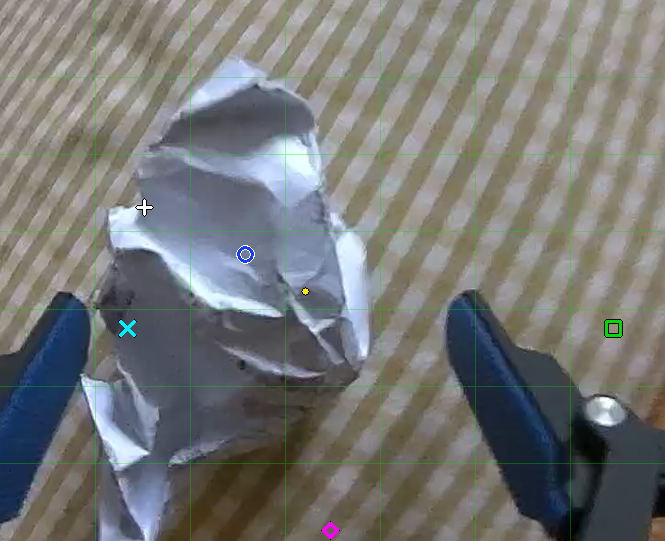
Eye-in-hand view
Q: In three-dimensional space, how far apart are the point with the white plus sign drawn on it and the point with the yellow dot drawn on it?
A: The distance is about 1.4 in.
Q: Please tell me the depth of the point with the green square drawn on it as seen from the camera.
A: Close to 5.1 in.
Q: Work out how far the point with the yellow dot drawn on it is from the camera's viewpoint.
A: The camera is 3.8 in from the point with the yellow dot drawn on it.
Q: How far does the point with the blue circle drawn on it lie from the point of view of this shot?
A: About 3.9 in.
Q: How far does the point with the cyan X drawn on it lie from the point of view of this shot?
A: Somewhere near 4.3 in.
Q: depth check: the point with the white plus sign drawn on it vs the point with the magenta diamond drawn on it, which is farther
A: That would be the point with the magenta diamond drawn on it.
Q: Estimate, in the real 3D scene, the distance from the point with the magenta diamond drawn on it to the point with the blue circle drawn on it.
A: About 3.2 in.
